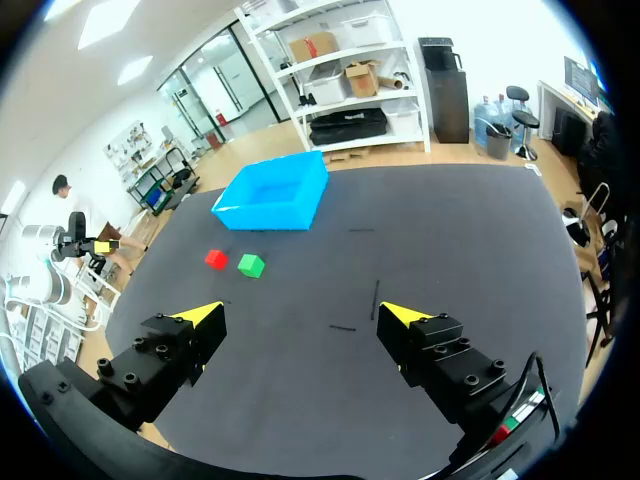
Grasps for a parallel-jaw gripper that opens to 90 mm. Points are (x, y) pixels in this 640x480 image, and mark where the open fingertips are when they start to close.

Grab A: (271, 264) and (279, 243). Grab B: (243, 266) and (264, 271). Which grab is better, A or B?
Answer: B

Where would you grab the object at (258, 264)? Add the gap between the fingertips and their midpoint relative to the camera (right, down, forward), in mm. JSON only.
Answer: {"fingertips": [[251, 280], [262, 258]], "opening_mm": 47, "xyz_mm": [-90, 64, 362]}

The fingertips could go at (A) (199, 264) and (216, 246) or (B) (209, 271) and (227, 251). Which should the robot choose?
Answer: B

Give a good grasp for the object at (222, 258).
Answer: [[210, 271], [227, 251]]

